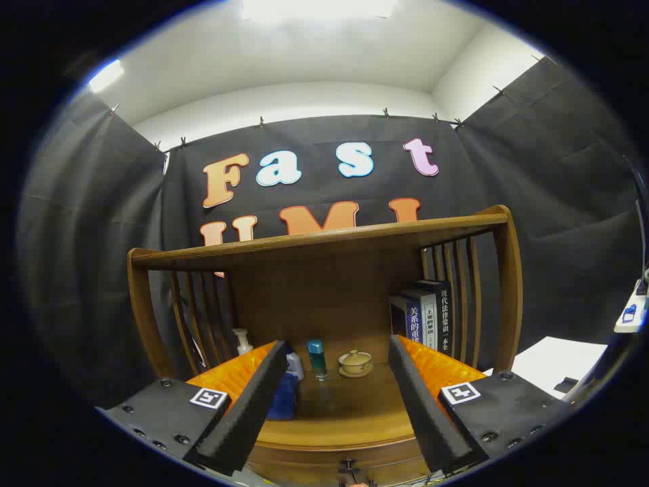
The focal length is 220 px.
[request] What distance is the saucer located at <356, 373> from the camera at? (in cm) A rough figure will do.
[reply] It's roughly 47cm from the lens.
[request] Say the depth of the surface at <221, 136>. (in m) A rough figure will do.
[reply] Its depth is about 1.12m.
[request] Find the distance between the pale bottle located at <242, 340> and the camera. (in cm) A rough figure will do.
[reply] Around 49cm.
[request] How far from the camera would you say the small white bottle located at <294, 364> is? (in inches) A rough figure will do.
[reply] About 19in from the camera.
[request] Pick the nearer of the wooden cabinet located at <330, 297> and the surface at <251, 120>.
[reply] the wooden cabinet located at <330, 297>
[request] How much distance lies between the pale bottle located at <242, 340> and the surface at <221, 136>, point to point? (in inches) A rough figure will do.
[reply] Roughly 51in.
